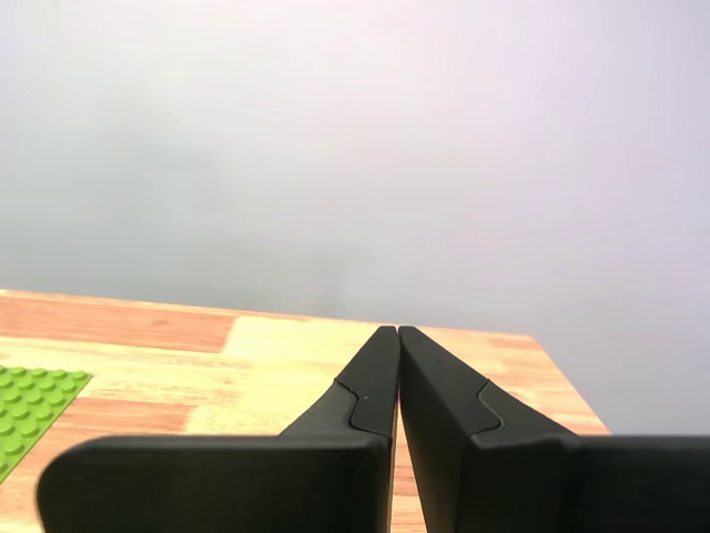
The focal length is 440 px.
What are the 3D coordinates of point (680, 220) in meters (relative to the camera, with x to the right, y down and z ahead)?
(0.756, -0.109, 1.031)

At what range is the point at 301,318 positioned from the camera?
521mm

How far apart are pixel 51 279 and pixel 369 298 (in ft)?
2.520

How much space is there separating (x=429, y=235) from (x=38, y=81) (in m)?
0.889

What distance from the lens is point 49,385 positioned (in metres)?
0.356

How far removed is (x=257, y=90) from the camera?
0.908 meters

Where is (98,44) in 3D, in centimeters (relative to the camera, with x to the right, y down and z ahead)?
(-52.7, -44.2, 86.5)

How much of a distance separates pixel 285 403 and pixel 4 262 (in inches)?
39.98

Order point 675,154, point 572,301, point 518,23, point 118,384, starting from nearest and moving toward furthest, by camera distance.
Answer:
point 118,384, point 518,23, point 675,154, point 572,301

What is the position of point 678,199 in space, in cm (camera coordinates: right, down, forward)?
(73.8, -15.7, 101.3)

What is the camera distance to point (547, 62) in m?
0.903

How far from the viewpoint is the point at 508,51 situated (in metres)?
0.894

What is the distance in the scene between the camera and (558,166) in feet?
3.222

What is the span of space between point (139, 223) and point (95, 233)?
0.346 feet

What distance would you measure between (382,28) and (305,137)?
0.874 feet

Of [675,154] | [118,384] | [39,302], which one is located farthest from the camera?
[675,154]

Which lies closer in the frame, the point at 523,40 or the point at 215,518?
the point at 215,518

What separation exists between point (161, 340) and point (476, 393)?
0.438 meters

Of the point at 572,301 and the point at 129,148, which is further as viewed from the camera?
the point at 572,301

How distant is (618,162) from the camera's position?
38.59 inches

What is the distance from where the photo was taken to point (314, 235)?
1.031 meters

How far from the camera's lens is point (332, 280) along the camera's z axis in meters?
1.073

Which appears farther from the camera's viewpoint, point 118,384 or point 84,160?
point 84,160
